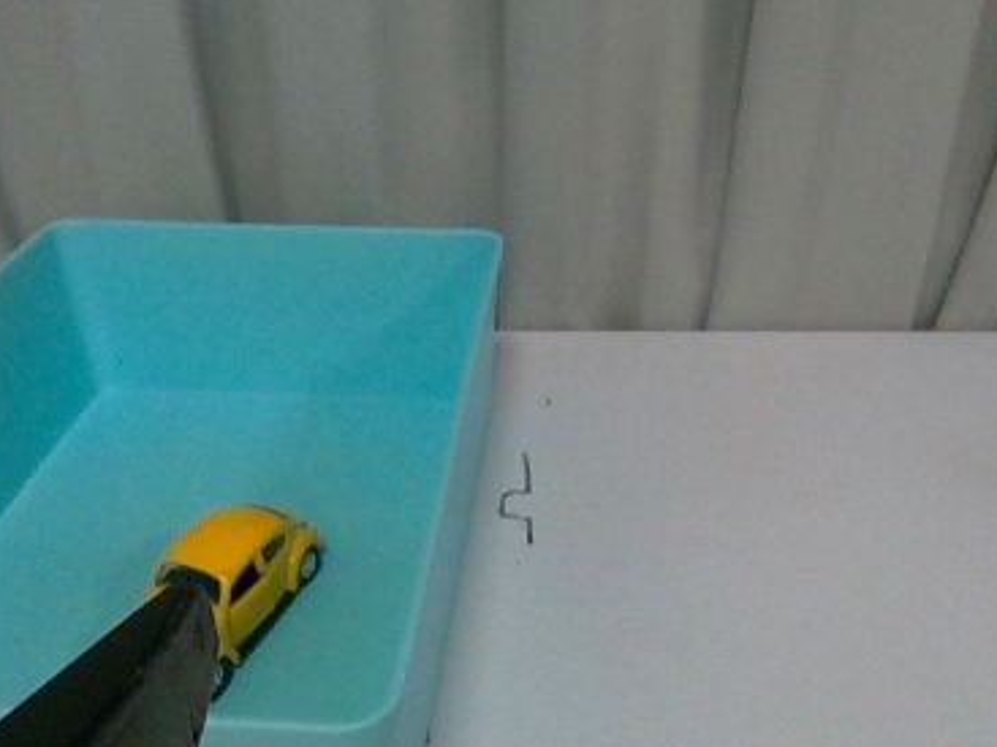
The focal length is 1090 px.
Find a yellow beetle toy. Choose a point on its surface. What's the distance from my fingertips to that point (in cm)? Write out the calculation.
Where the fingertips would meet: pixel (629, 591), depth ≈ 10.2 cm
Yellow beetle toy: pixel (240, 569), depth ≈ 40.3 cm
Forward = object depth − fingertip depth = 40.3 − 10.2 = 30.1 cm
Right of the fingertips ≈ -11.8 cm
Down from the fingertips ≈ 5.5 cm
Distance = √(forward² + right² + down²) = √(30.1² + (-11.8)² + 5.5²) = 32.8 cm
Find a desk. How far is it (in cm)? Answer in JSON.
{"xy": [889, 569], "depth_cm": 48.7}
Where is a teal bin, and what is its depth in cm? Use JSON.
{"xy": [444, 512], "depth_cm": 37.1}
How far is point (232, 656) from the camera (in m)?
0.41
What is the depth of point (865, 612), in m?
0.46
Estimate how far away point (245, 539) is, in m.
0.41
